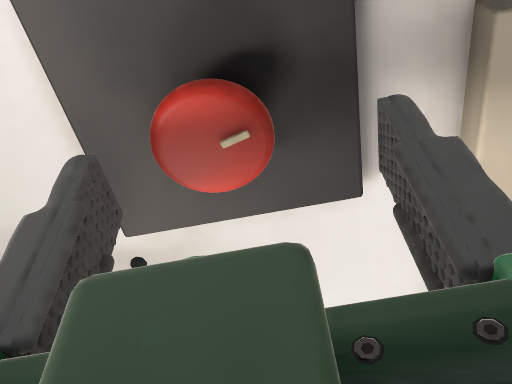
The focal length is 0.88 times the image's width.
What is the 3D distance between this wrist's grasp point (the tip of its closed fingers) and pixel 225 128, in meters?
0.013

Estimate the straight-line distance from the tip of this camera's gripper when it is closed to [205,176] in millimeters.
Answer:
20

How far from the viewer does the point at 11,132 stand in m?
0.203

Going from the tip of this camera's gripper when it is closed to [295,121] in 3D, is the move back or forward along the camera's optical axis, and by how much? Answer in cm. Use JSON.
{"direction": "forward", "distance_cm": 3.3}

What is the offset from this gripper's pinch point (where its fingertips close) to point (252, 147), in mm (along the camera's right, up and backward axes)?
(4, 5, -7)

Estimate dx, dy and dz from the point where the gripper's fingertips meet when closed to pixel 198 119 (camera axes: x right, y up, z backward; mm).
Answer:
(-15, 14, 1)

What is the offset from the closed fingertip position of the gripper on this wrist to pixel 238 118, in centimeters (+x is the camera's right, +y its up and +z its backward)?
(-0.1, 1.4, 0.0)

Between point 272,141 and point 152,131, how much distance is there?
0.142 ft

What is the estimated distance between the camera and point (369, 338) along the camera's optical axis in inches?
2.66

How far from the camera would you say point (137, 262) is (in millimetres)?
61

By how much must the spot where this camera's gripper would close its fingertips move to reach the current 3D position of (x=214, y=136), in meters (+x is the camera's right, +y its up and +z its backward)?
(-0.010, 0.009, -0.004)

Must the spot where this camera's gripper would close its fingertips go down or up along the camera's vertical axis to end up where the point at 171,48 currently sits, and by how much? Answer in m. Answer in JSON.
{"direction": "up", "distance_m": 0.043}

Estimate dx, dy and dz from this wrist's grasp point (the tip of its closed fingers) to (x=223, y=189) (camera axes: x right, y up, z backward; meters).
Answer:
(-0.007, -0.010, -0.018)

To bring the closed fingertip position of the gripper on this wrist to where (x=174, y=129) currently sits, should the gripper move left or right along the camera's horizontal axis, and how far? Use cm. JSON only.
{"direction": "left", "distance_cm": 2.3}

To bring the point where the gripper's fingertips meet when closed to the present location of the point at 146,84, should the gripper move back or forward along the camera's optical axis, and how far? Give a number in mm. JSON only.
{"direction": "forward", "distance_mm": 20}

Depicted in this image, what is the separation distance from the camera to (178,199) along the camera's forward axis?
213 mm

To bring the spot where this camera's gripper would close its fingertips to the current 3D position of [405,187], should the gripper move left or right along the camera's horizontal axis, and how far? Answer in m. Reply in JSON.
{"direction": "right", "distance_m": 0.048}

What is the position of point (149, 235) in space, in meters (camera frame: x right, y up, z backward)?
(-0.058, -0.023, -0.244)

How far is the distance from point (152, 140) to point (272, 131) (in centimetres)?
4.3

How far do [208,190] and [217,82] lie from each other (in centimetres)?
4.3
